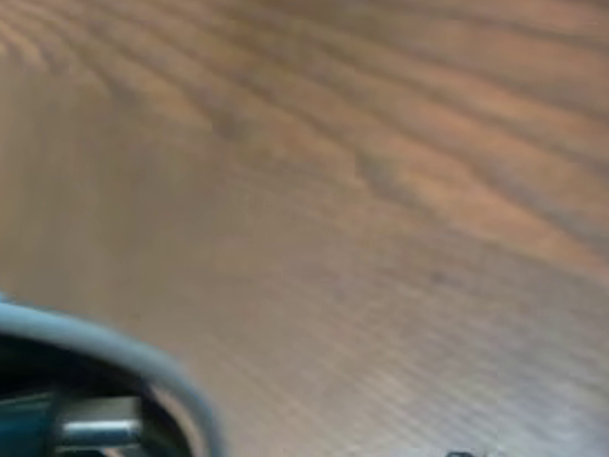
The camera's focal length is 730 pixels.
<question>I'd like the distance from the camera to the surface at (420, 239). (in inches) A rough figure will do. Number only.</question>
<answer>10</answer>
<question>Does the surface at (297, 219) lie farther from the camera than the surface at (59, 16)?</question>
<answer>no</answer>
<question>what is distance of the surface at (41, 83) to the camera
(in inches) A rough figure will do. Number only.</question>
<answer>17</answer>
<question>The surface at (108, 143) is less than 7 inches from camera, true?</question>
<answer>no</answer>
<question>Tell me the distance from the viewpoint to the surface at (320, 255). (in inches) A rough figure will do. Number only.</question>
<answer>11</answer>
